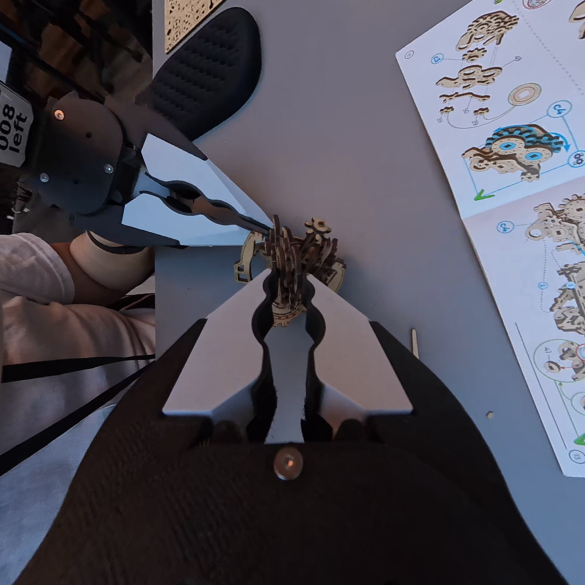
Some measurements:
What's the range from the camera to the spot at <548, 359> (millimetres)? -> 138 mm
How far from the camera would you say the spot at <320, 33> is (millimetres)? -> 238 mm
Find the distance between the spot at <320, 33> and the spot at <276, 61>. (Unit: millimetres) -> 50 mm
